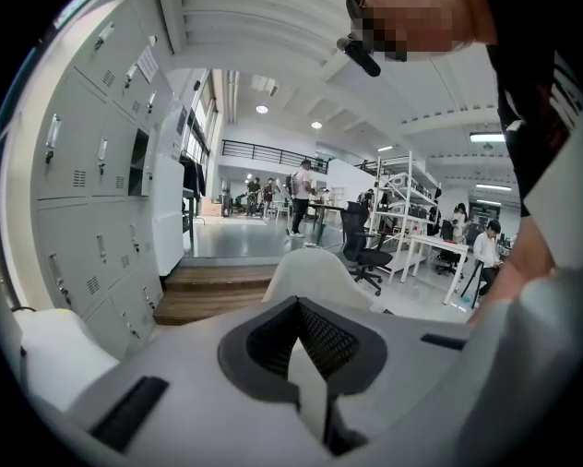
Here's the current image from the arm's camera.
Question: Find the real distance, not the image one, between the point at 262,244 and the point at 190,299.
Answer: ~132 cm.

Question: Has the point at 262,244 got more than 100 cm of space between it and the camera? Reply YES or NO.
Answer: YES.

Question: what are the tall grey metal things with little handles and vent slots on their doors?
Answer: they're a bank of lockers.

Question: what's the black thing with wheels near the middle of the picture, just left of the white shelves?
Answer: it's an office chair.

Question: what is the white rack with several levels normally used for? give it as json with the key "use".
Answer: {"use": "storing and holding items"}

